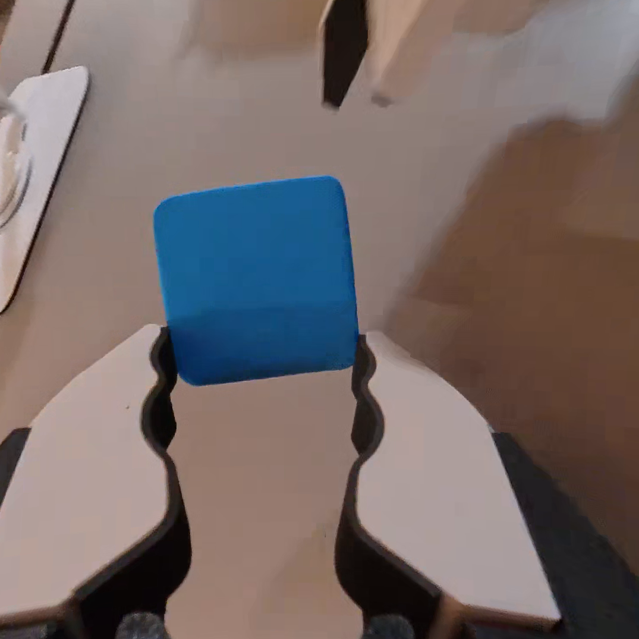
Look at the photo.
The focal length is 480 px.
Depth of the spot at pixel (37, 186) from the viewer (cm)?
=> 40.5 cm
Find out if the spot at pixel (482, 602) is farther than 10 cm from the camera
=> no
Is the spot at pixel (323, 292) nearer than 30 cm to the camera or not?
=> yes
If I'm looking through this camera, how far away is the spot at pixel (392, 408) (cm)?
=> 9.8 cm
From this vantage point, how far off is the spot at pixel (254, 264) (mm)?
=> 126 mm
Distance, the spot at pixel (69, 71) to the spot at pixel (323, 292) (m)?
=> 0.429 m
